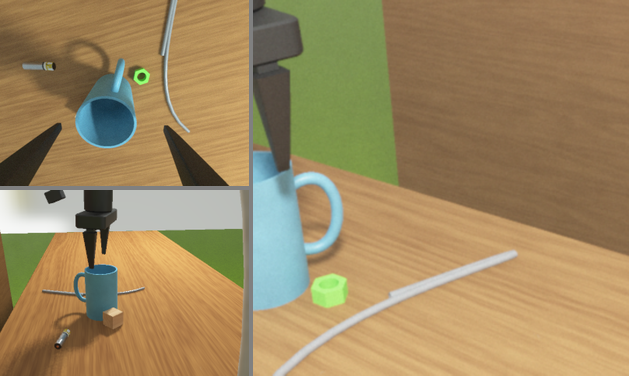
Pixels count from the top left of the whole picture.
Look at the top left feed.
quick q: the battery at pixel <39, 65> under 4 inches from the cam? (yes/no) no
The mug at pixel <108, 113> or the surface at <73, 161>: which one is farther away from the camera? That's the surface at <73, 161>.
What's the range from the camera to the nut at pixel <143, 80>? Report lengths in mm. Roughly 247 millimeters.
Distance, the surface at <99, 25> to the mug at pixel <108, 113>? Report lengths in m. It comes to 0.151 meters.
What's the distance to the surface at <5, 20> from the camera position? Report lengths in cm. Roughly 21.8 centimeters from the viewpoint.
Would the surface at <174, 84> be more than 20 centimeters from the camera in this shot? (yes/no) yes
